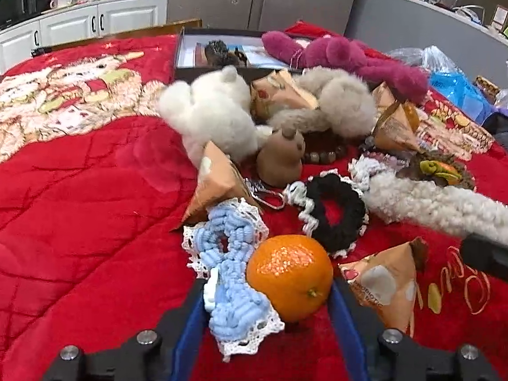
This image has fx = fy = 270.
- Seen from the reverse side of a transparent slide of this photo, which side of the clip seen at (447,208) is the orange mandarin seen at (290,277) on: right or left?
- Right
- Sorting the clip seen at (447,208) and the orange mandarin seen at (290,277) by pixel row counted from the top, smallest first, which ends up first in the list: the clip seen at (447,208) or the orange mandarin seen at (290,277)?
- The clip
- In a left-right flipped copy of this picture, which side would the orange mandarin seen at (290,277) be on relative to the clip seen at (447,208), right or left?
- Right
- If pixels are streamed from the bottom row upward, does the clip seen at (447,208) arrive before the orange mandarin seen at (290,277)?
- No
